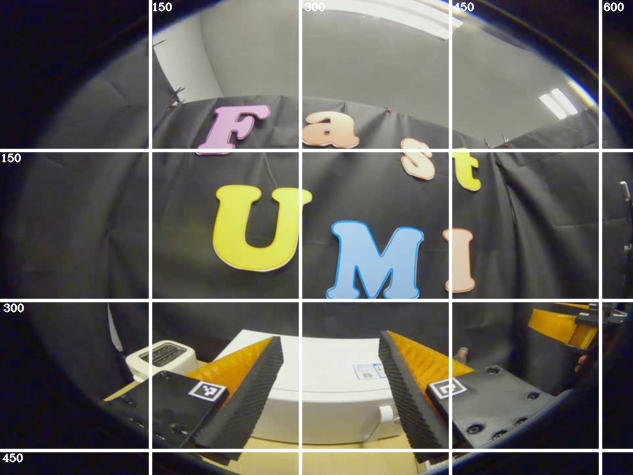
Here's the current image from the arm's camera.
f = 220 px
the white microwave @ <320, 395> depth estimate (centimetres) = 26.0
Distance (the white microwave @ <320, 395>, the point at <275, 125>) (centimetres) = 101.9
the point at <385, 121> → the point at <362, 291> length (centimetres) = 88.2
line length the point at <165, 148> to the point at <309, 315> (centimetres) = 101.8
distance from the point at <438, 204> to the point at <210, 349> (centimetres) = 111.2
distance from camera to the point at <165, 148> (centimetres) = 69.6
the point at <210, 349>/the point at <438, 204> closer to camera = point at <210, 349>
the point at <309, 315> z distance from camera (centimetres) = 67.1
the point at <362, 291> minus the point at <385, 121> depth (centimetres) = -13.0
